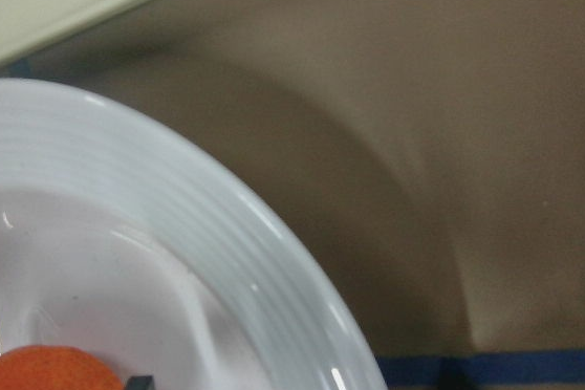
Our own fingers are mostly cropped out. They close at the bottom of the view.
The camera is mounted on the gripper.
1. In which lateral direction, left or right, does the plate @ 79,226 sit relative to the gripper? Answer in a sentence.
Relative to the gripper, the plate @ 79,226 is on the left.
